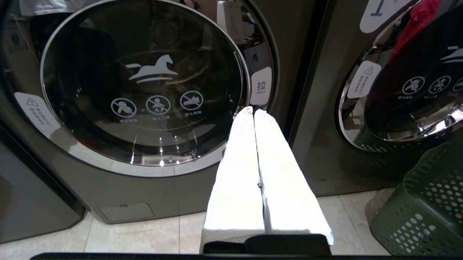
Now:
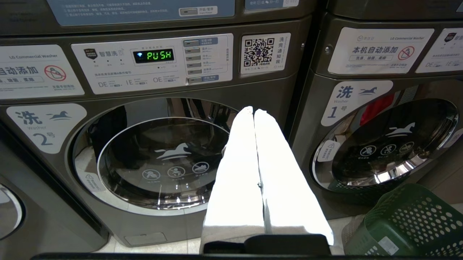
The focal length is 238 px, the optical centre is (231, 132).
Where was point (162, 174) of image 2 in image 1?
[139, 108]
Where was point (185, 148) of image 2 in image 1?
[169, 64]
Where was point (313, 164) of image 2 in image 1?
[340, 103]
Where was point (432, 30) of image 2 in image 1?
out of view
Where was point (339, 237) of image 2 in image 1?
[362, 214]
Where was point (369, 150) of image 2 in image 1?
[415, 84]
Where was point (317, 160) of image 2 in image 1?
[347, 95]
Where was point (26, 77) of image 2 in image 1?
out of view
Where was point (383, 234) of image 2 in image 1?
[415, 210]
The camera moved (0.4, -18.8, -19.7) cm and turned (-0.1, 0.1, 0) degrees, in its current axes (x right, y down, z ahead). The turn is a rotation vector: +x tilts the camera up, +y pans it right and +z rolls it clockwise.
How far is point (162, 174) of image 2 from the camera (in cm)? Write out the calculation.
Same point in image 1: (139, 108)
Lens distortion: small
Without the rotation = (139, 108) rotated by (0.1, -0.1, 0) degrees = (139, 108)
Disparity in y = 108 - 174 = -66 px
Pixels from centre = 108 - 132 = -24 px
Depth = (focal length × move down - pixels from centre × move ahead) / disparity = (238 × (-18.8) - (-24) × (-19.7)) / (-66) = (-4474.4 - 472.8) / (-66) = -4947.2 / (-66) = 75.0 cm
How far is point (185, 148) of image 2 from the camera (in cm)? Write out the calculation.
Same point in image 1: (169, 64)
Lens distortion: small
Without the rotation = (169, 64) rotated by (0.1, -0.1, 0) degrees = (169, 64)
Disparity in y = 64 - 148 = -84 px
Pixels from centre = 64 - 132 = -68 px
Depth = (focal length × move down - pixels from centre × move ahead) / disparity = (238 × (-18.8) - (-68) × (-19.7)) / (-84) = (-4474.4 - 1339.6) / (-84) = -5814 / (-84) = 69.2 cm
